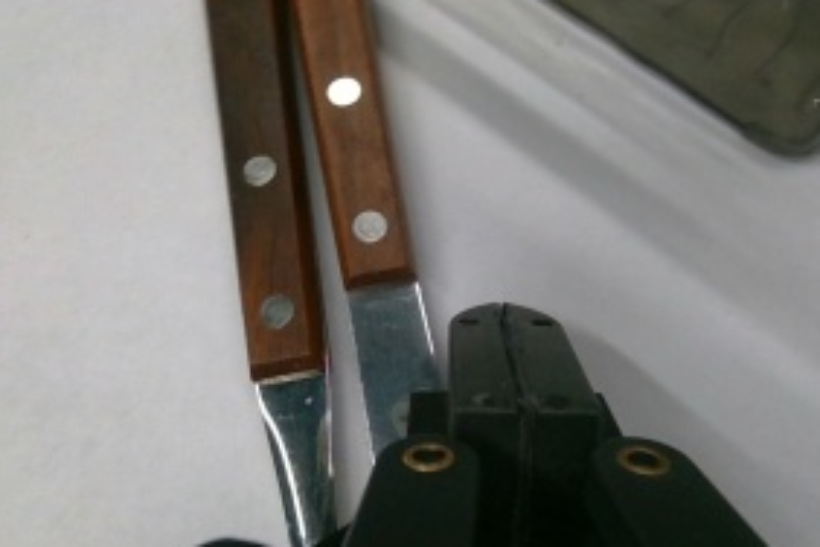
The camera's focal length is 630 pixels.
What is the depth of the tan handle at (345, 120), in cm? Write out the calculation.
True size ≈ 1.3 cm
Opposite edges: (314, 126), (383, 113)
Size in the image = √((383 − 314)² + (126 − 113)²) = 70 px
Depth = focal length × true size ÷ size in the image = 630 × 1.3 ÷ 70 = 11.7 cm
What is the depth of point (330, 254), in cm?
11.6
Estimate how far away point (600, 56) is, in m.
0.122
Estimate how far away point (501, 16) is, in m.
0.126
